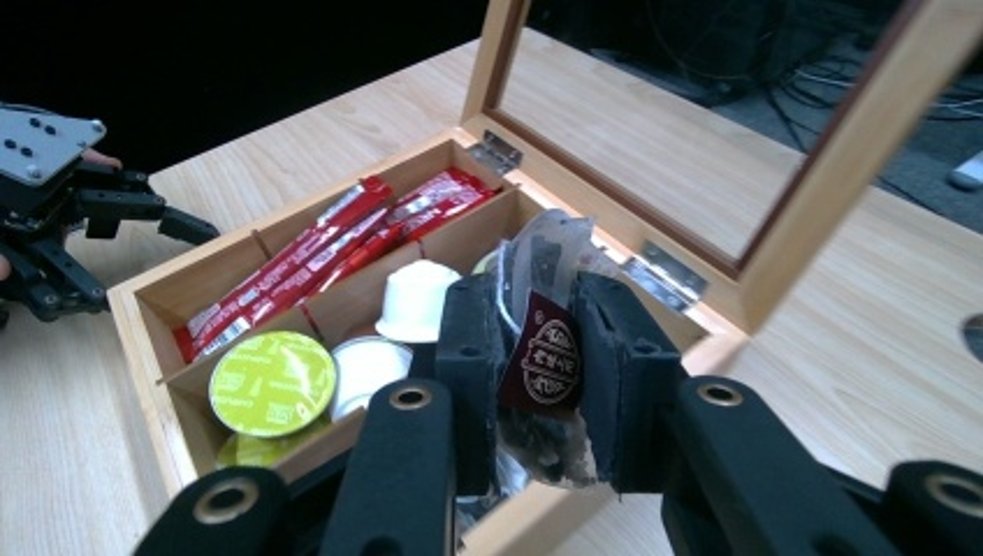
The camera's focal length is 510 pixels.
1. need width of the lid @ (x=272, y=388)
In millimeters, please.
54 millimeters
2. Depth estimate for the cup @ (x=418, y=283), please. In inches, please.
10.0 inches
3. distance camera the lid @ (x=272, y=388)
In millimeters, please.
225 millimeters
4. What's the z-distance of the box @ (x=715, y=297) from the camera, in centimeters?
23.0 centimeters
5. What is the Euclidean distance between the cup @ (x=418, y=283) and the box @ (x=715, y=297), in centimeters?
14.1 centimeters
